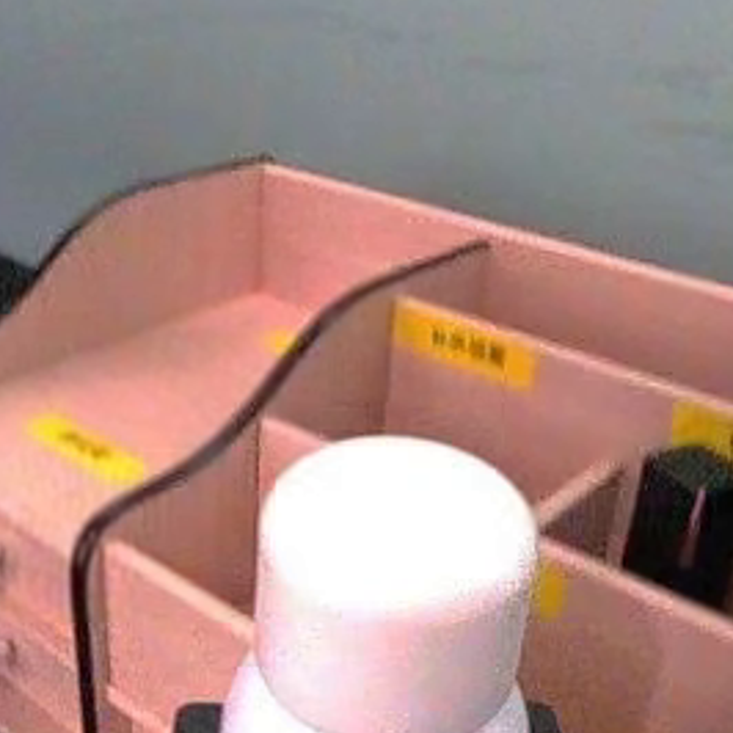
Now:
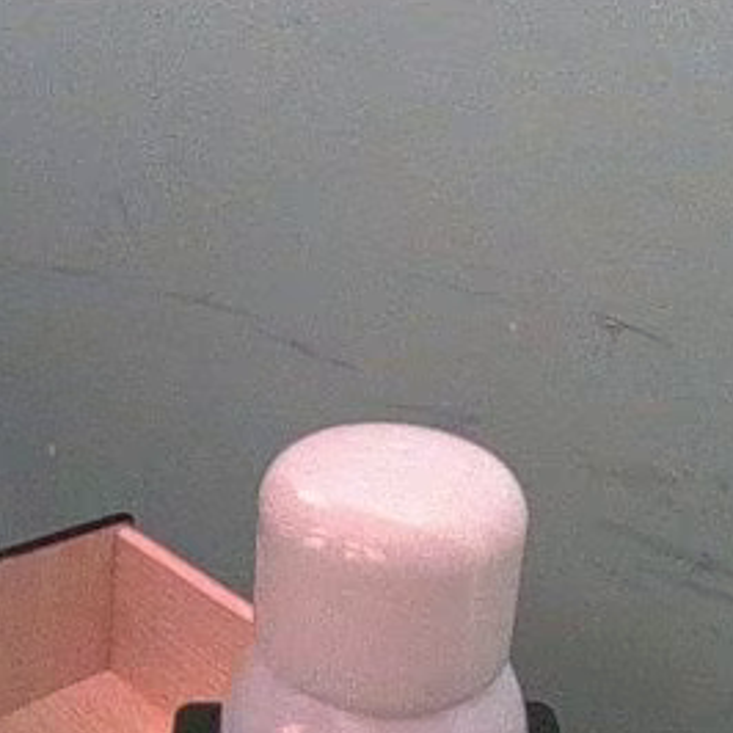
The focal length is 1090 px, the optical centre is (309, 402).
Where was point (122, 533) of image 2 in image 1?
[266, 168]
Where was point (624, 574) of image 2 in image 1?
[673, 163]
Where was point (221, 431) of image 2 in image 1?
[318, 129]
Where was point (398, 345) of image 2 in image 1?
[473, 13]
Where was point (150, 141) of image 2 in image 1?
out of view
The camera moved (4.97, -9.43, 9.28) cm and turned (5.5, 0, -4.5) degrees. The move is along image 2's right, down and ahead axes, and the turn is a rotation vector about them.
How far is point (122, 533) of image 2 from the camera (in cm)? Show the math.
Same point in image 1: (266, 168)
Lens distortion: small
Corrected for the turn = (266, 168) rotated by (-5.5, 0, 4.5) degrees = (281, 273)
Shift in y = 273 - 533 = -260 px
Pixels from centre = 273 - 402 = -129 px
Depth = (focal length * move down - pixels from centre * move ahead) / shift = (1090 * (-9.43) - (-129) * 9.28) / (-260) = (-10278.7 - (-1197.12)) / (-260) = -9081.58 / (-260) = 34.9 cm
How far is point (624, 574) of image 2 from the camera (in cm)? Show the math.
Same point in image 1: (673, 163)
Lens distortion: small
Corrected for the turn = (673, 163) rotated by (-5.5, 0, 4.5) degrees = (681, 299)
Shift in y = 299 - 574 = -275 px
Pixels from centre = 299 - 402 = -103 px
Depth = (focal length * move down - pixels from centre * move ahead) / shift = (1090 * (-9.43) - (-103) * 9.28) / (-275) = (-10278.7 - (-955.84)) / (-275) = -9322.86 / (-275) = 33.9 cm
